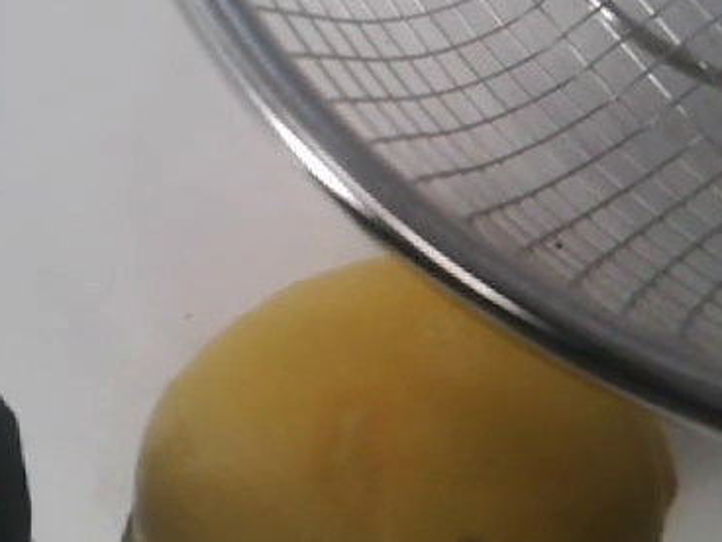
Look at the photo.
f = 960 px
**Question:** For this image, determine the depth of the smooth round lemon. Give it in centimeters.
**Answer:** 10.2 centimeters.

